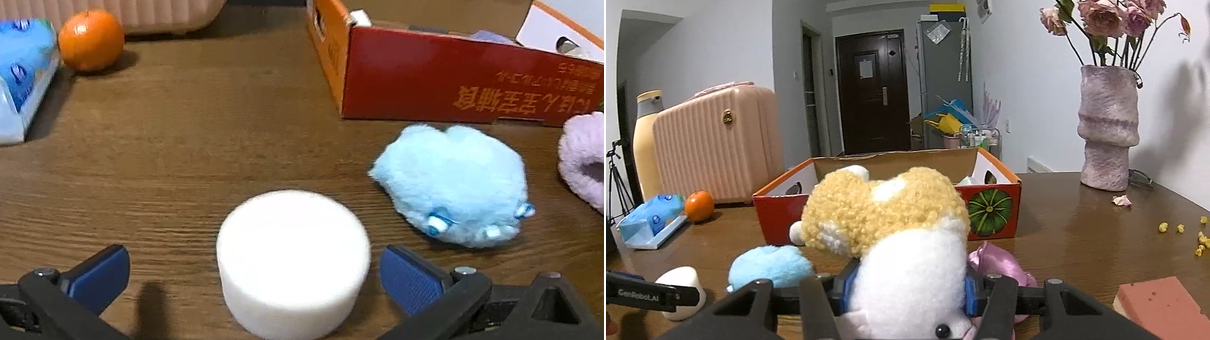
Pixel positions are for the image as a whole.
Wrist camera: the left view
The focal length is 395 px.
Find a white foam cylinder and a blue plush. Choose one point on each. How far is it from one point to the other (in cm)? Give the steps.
White foam cylinder: pixel (293, 264), depth ≈ 13.6 cm
Blue plush: pixel (455, 193), depth ≈ 16.6 cm
Difference in the image plane ≈ 8.3 cm
Depth difference = 16.6 - 13.6 = 3.0 cm
Total distance = √(difference in the image plane² + depth difference²) = √(8.3² + 3.0²) = 8.8 cm
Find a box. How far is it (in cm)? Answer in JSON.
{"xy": [459, 85], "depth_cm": 25.2}
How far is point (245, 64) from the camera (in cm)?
34.8
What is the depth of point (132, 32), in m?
0.39
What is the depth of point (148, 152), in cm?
24.3
